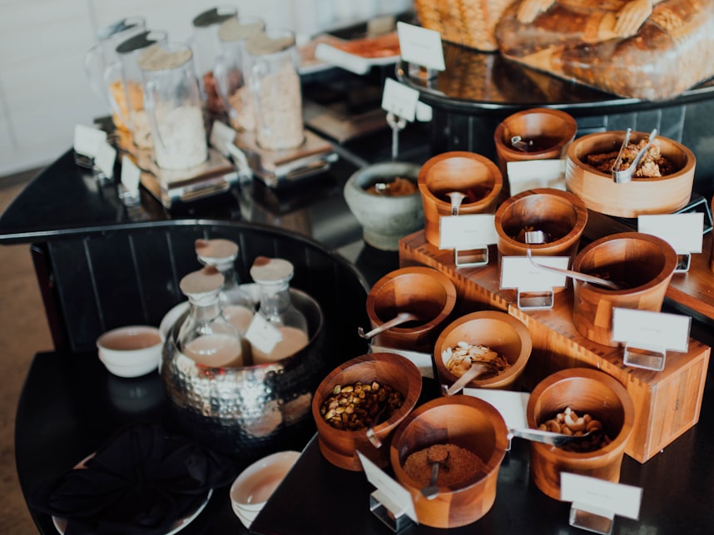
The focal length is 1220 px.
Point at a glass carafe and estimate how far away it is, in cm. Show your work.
Position in the image: (173, 106)
Edges: (163, 44), (183, 169)
Span in the image = √((183 - 163)² + (169 - 44)²) = 127 px
True span ≈ 21.1 cm
Distance from the camera = focal length · true span / span in the image = 1220 · 21.1 / 127 = 202.7 cm
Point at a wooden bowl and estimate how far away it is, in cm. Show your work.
Position in the image: (633, 189)
Edges: (565, 170), (692, 185)
Span in the image = √((692 - 565)² + (185 - 170)²) = 128 px
True span ≈ 16.1 cm
Distance from the camera = focal length · true span / span in the image = 1220 · 16.1 / 128 = 153.5 cm
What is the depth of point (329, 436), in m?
1.38
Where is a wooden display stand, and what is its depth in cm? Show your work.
Position in the image: (572, 349)
Edges: (402, 241), (696, 419)
Span in the image = √((696 - 402)² + (419 - 241)²) = 344 px
True span ≈ 40.5 cm
Distance from the camera = focal length · true span / span in the image = 1220 · 40.5 / 344 = 143.6 cm
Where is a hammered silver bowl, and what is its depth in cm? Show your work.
Position in the image: (248, 393)
Edges: (175, 413), (329, 368)
Span in the image = √((329 - 175)² + (413 - 368)²) = 160 px
True span ≈ 23.1 cm
Distance from the camera = focal length · true span / span in the image = 1220 · 23.1 / 160 = 176.1 cm
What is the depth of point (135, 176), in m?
2.04
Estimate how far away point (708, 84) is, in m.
1.86
